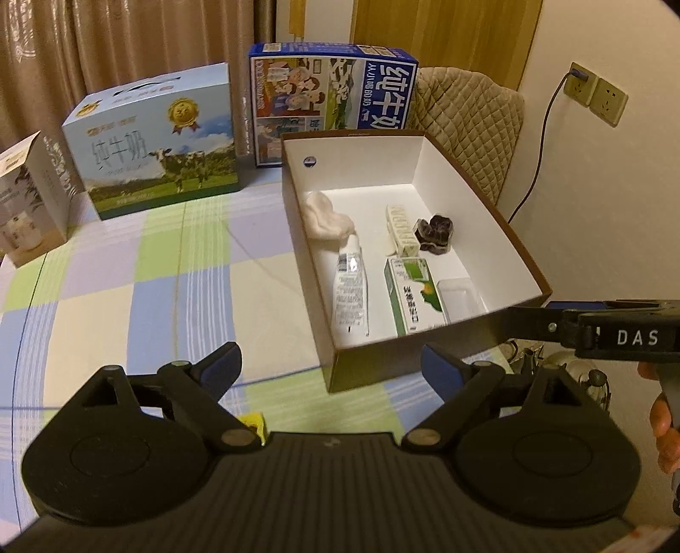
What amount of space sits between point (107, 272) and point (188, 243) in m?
0.14

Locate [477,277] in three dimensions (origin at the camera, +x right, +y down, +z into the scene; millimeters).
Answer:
(206, 10, 418)

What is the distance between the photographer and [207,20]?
2.915 feet

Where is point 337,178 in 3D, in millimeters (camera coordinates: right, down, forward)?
(9, -154, 520)

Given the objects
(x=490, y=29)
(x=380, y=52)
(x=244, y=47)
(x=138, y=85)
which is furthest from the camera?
(x=244, y=47)

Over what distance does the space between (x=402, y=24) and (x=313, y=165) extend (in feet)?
1.16

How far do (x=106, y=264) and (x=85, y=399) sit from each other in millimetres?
442

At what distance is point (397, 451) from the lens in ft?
0.18

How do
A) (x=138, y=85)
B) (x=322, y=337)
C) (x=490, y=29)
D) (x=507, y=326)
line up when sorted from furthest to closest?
(x=490, y=29) → (x=138, y=85) → (x=322, y=337) → (x=507, y=326)

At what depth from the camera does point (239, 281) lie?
40.8cm

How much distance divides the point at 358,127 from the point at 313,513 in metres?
0.57

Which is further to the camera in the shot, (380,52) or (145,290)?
(380,52)

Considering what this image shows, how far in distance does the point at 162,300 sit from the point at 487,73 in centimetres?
82.6

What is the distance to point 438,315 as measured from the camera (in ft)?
1.17

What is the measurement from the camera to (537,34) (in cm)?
51.3

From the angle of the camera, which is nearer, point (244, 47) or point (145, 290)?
point (145, 290)

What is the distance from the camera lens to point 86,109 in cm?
33.2

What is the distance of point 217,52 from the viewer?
1.02m

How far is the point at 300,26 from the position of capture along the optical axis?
0.70 m

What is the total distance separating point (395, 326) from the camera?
0.38 metres

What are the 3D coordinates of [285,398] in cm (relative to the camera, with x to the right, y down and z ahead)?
(-4.9, 13.6, 31.6)

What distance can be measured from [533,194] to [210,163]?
795 mm

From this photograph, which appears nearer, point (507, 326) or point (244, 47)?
point (507, 326)
